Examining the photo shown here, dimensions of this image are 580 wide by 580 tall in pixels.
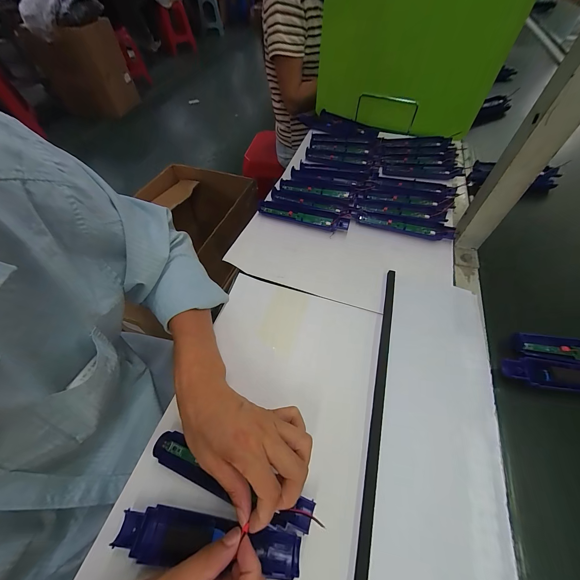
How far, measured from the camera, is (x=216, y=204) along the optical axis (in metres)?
1.180

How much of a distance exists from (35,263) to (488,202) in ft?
1.828

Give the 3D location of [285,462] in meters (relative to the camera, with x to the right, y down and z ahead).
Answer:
(-0.004, 0.150, 0.227)

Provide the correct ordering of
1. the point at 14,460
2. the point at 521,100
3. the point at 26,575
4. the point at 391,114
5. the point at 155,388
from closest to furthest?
1. the point at 14,460
2. the point at 26,575
3. the point at 155,388
4. the point at 391,114
5. the point at 521,100

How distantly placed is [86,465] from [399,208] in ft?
2.038

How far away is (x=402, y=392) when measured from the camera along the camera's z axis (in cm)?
33.9

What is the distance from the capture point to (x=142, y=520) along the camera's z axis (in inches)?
9.88

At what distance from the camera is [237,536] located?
22.5 cm

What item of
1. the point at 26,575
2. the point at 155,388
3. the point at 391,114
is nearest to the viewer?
the point at 26,575

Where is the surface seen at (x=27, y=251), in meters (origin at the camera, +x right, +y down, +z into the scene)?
(-0.207, -0.031, 0.206)

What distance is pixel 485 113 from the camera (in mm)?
853

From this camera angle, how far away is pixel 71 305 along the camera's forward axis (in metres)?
0.247

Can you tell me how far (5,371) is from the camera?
201mm

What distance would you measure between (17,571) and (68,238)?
1.025 feet

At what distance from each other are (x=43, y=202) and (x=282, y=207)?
0.363 metres

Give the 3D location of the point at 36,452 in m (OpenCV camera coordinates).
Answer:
(-0.240, 0.154, 0.247)

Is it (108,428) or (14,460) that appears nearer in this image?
(14,460)

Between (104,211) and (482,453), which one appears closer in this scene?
(104,211)

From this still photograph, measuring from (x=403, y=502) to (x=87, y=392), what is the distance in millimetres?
350

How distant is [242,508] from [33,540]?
8.49 inches

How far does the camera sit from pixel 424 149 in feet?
2.134

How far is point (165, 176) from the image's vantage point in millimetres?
1077

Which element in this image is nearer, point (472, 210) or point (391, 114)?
point (472, 210)
